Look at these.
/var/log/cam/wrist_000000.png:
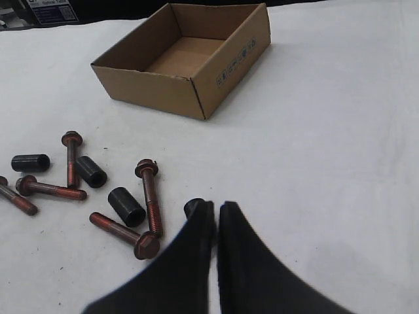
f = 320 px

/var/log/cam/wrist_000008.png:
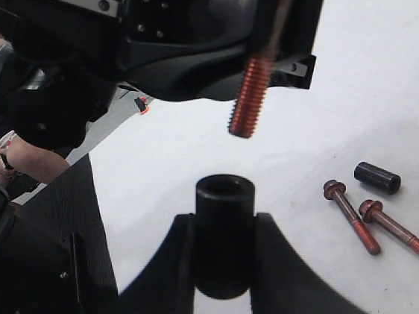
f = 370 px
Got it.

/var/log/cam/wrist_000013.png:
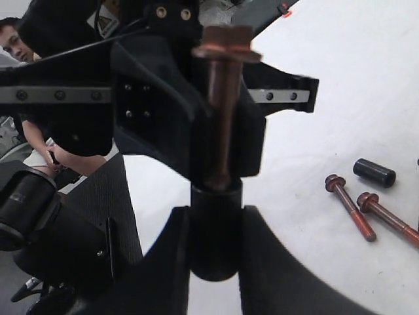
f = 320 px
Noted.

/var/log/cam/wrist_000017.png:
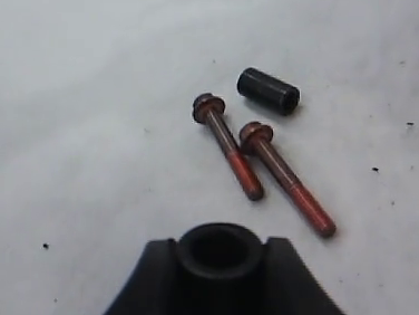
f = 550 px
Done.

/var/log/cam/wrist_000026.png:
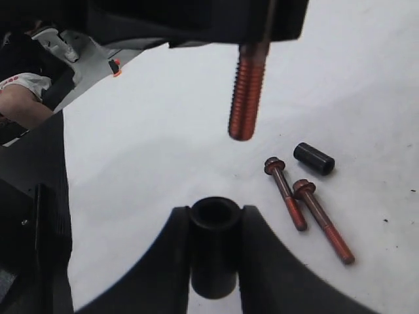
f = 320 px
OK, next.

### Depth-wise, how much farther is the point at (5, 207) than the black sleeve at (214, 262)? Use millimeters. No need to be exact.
310 millimeters.

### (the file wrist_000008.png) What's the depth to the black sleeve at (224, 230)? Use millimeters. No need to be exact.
104 millimeters.

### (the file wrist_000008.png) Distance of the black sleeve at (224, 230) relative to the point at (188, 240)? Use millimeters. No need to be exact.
11 millimeters.

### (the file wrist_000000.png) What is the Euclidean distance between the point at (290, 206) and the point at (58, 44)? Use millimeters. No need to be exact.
589 millimeters.

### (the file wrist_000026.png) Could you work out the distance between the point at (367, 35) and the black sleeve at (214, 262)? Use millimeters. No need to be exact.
366 millimeters.

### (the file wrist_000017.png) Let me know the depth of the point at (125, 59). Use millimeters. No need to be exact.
383 millimeters.

